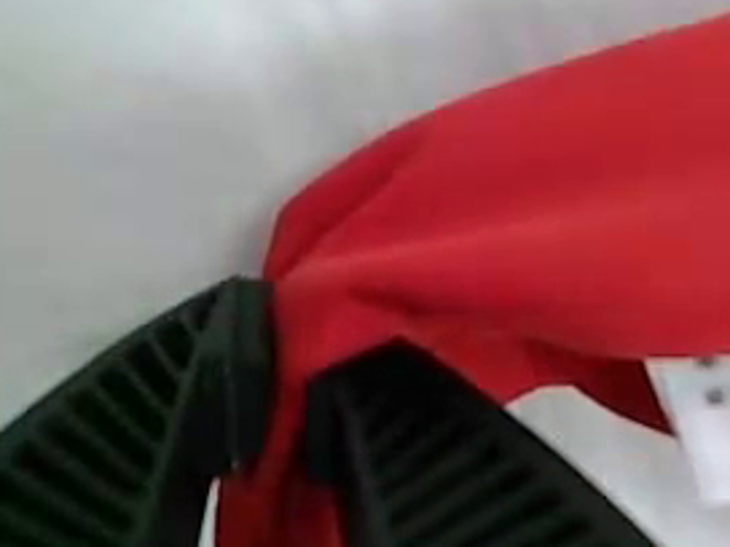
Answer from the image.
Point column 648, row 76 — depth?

12.3 cm

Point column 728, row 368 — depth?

13.1 cm

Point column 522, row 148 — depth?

12.4 cm

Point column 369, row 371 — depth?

12.3 cm

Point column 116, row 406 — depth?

11.4 cm

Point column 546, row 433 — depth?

15.3 cm

